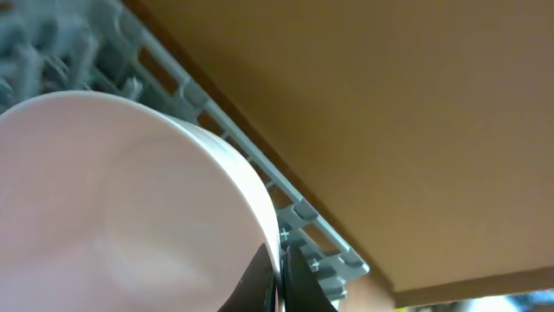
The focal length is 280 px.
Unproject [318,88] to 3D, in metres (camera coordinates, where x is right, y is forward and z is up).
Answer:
(0.059, 0.374, 0.088)

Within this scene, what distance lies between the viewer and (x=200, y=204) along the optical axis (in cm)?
12.8

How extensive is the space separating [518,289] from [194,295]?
0.559 meters

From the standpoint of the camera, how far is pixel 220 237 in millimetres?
126

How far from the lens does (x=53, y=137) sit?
0.362 feet

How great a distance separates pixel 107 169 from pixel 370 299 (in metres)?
0.531

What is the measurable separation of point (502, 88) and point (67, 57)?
48.1cm

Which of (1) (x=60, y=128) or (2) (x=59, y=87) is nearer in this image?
(1) (x=60, y=128)

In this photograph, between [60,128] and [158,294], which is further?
[158,294]

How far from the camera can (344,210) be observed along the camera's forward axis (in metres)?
0.484

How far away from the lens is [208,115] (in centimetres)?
32.8

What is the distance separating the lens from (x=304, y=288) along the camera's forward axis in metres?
0.064

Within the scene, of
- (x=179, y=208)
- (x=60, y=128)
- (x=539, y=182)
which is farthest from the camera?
(x=539, y=182)

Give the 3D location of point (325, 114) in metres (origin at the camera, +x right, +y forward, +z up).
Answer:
(0.072, 0.395, 0.056)

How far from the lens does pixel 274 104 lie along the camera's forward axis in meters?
0.402

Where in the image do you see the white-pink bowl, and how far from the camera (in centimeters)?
[113,199], 13.5 centimeters

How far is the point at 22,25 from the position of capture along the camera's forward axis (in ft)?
0.791

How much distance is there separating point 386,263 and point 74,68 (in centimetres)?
57.0
